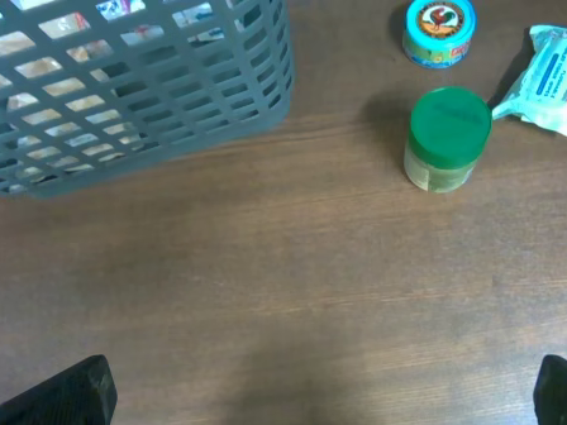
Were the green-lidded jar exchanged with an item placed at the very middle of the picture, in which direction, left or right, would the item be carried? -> right
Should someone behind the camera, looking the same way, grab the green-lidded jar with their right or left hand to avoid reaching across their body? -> right
